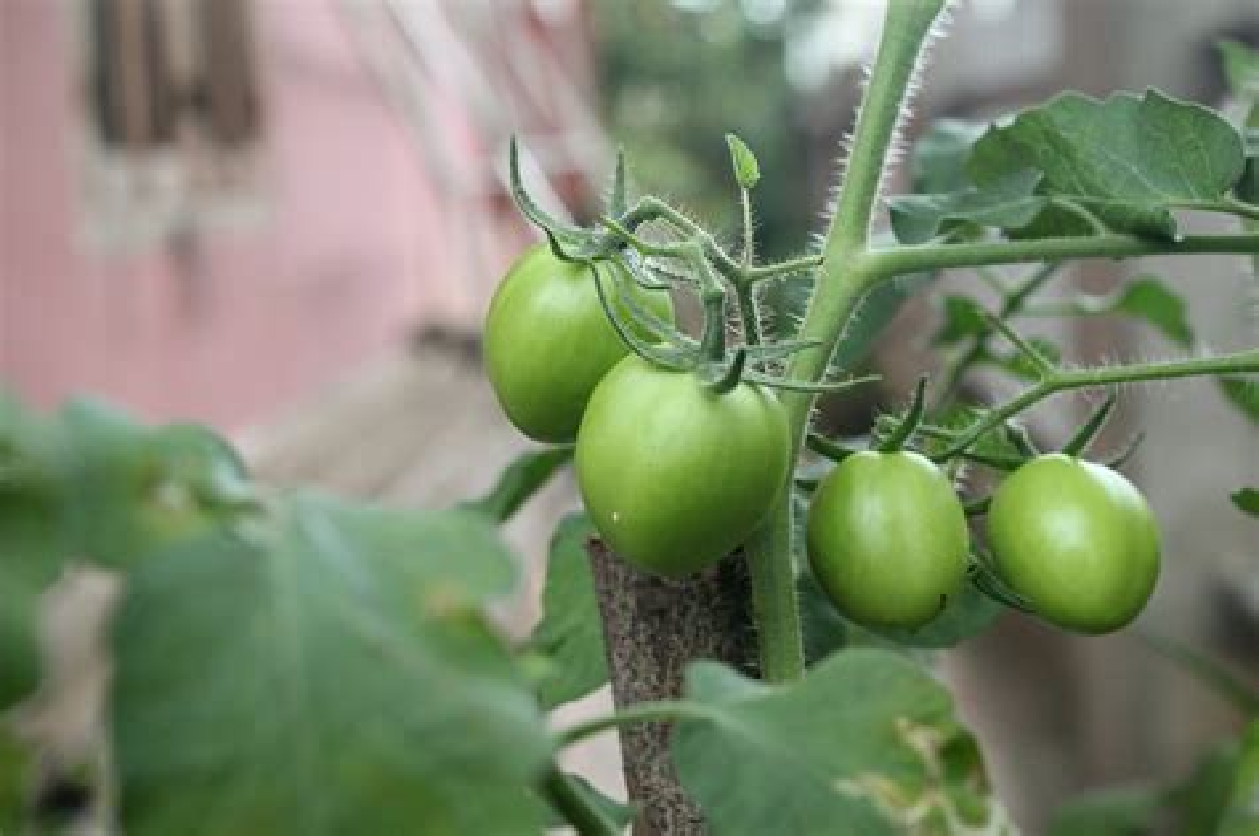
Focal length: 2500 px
A straight line from the tomato cluster @ (742, 455) to the green leaf @ (1116, 157) would be 161 mm long.
The green leaf @ (1116, 157) appears at a camera distance of 626 mm.
A grasp on the green tomato @ (678, 465) requires a jaw opening of about 44 mm.
The true length of the tomato cluster, not its pixel size, is 158 mm.
The range from the camera to the tomato cluster is 522 mm.
